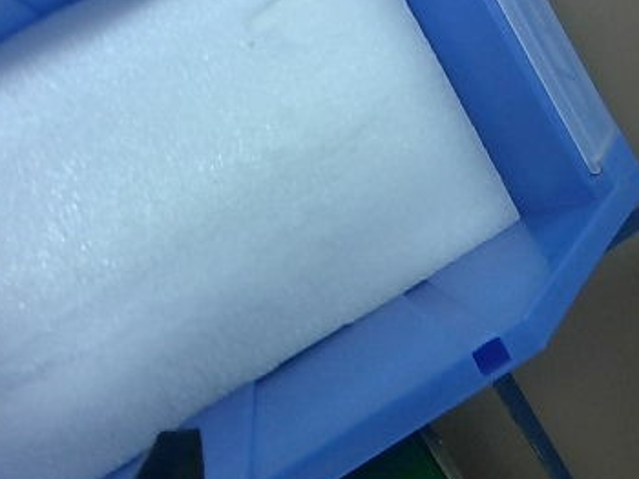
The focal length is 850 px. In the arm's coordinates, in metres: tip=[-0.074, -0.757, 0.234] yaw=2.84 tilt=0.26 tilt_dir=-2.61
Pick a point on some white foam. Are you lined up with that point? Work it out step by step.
White foam: pixel (223, 156)
Where the gripper would land: (340, 315)
Gap right in the image: about -0.048 m
Gap up in the image: about 0.068 m
Image right, in the arm's axes = (cos(yaw), sin(yaw)) = (cos(2.84), sin(2.84)) = (-0.955, 0.297)
Image up, in the arm's axes = (-sin(yaw), cos(yaw)) = (-0.297, -0.955)
Move = gap right * image right + gap up * image up = -0.048 * (-0.955, 0.297) + 0.068 * (-0.297, -0.955) = (0.026, -0.079) m
Goal = tip + move = (-0.074, -0.757) + (0.026, -0.079) = (-0.048, -0.836) m
Distance to move = sqrt(0.026^2 + (-0.079)^2) = 0.083 m
Lined up (within 0.02 m)? 0.083 >= 0.02, so no
